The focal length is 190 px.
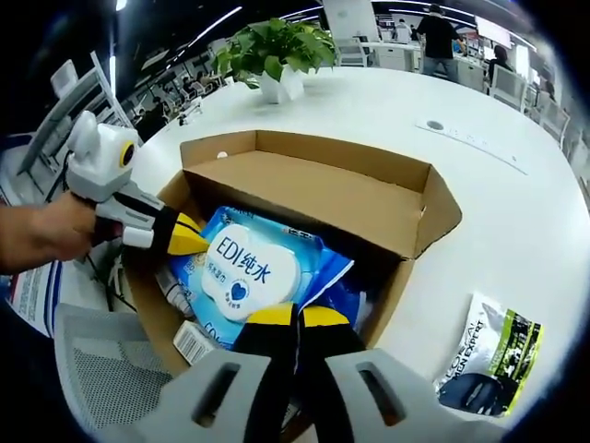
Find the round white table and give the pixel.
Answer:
[479, 120]

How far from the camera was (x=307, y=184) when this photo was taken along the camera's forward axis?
19.5cm

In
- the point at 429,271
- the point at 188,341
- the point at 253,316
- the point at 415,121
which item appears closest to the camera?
the point at 253,316

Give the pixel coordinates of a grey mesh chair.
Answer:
(111,369)

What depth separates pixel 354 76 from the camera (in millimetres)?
618

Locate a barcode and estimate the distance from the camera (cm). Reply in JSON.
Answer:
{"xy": [194, 343], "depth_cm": 11.6}

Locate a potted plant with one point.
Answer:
(276, 51)

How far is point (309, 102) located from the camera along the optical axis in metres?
0.497

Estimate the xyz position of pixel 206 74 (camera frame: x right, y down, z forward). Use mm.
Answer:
(-2925, -4699, 4541)

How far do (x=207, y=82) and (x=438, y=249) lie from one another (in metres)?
6.564

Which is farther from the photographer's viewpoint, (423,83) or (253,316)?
(423,83)

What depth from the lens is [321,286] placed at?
0.108m

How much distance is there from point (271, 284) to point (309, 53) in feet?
1.928

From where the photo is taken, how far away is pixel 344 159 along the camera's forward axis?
0.254 m

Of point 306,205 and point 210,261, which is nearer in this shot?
point 306,205

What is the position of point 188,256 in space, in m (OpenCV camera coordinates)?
(-0.119, 0.042, 0.190)

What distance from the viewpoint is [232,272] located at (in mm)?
151

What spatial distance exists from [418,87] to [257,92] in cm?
68.4

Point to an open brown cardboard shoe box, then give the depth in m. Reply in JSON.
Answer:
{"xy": [406, 185], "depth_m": 0.212}

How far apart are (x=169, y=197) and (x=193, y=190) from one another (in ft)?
0.132

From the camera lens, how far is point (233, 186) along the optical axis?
0.179m

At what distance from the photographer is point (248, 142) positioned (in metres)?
0.329

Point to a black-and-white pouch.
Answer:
(489, 355)
